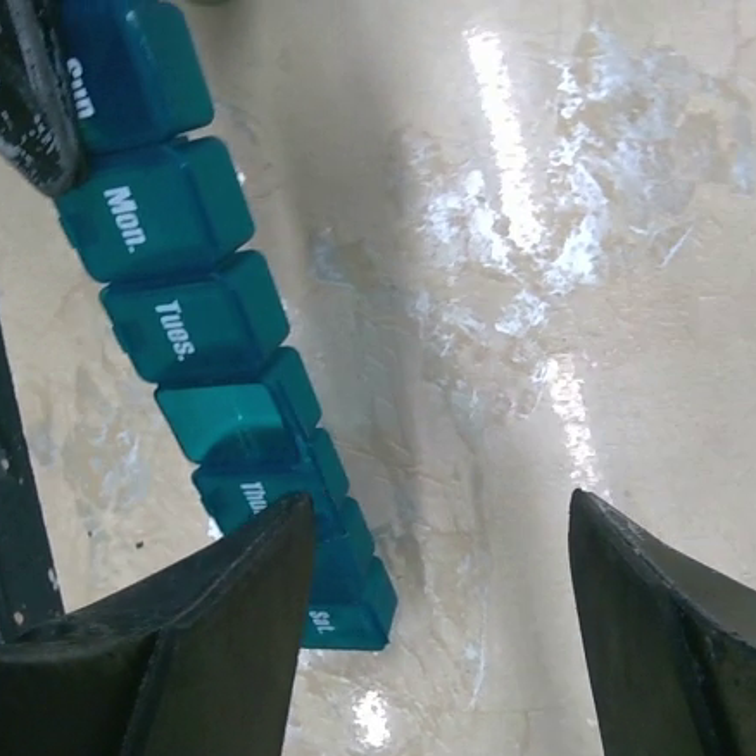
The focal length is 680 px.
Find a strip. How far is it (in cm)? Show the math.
Pixel: (211, 330)
Edges: (131, 358), (280, 303)
Apparent size = √((280 − 131)² + (358 − 303)²) = 159 px
Real size ≈ 4.1 cm
Depth = focal length × real size ÷ apparent size = 680 × 4.1 ÷ 159 = 17.5 cm
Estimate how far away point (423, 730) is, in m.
0.27
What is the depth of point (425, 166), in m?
0.27
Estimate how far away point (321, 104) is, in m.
0.27
